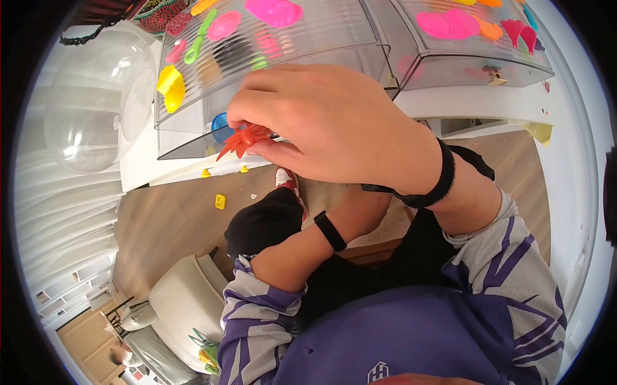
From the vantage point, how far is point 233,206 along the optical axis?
110.6cm

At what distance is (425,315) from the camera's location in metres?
0.211

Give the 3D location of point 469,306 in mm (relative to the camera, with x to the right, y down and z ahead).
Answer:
(213, 154, 183)

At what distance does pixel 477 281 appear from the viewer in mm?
183

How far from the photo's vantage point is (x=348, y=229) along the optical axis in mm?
325

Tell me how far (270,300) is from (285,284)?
0.141 ft

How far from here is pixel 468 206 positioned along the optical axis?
17.7 cm

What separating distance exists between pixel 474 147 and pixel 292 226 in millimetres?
1058

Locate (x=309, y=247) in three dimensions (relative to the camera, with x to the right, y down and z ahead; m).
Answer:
(-0.014, 0.084, 0.318)

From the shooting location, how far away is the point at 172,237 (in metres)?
1.247

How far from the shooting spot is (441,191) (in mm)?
160

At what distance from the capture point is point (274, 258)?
32.9 cm

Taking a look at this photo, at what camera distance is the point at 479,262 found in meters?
0.185

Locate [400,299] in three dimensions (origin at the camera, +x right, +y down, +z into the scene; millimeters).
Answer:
(150, 186, 300)

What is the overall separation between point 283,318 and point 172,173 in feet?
1.861
